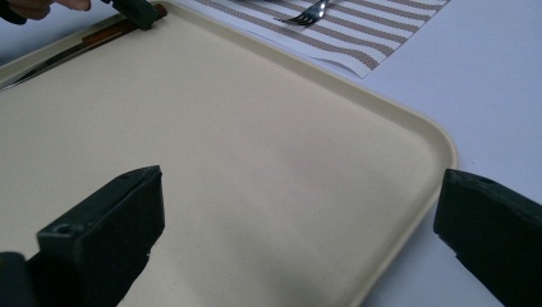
Checking: how far is the spot at 228,125 from my camera right now?
about 207 mm
Would you say the spot at 541,122 or the spot at 42,86 is farther from the camera?
the spot at 42,86
Check whether the distance from the camera to the spot at 399,15 is below 180 mm. (Y/N)
N
Estimate the distance from the camera to the spot at 312,55.
about 249 mm
is the camera less than 490 mm away from the spot at 212,78
(Y/N)
Y
Has the spot at 235,41 got more than 180 mm of space between it and the camera? (Y/N)
Y
